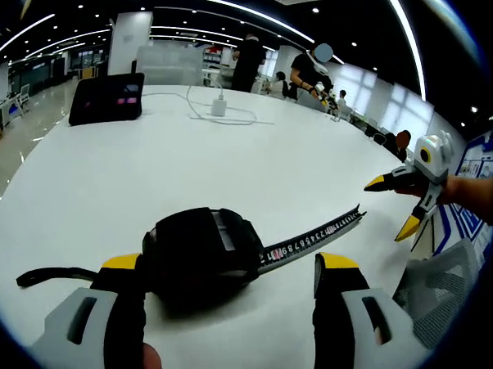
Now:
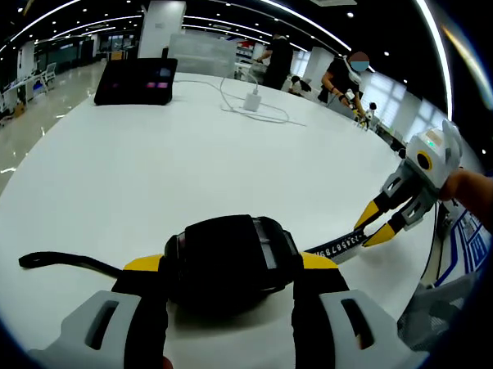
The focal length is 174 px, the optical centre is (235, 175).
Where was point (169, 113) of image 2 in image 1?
[139, 127]
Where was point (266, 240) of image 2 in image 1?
[224, 227]
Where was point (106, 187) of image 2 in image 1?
[87, 203]
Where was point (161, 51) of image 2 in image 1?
[131, 64]
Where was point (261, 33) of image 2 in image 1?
[228, 37]
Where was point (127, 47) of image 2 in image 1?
[97, 62]
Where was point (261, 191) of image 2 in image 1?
[231, 191]
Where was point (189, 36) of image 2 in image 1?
[157, 47]
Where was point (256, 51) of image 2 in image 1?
[224, 56]
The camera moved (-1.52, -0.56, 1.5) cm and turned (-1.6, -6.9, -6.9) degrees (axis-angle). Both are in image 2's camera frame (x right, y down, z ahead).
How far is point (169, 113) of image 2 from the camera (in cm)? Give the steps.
Match in image 1: (139, 127)
Lens distortion: too large to triangulate
Estimated depth ≈ 37.5 cm
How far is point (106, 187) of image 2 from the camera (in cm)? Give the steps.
Match in image 1: (87, 203)
Lens distortion: too large to triangulate
Estimated depth ≈ 17.7 cm
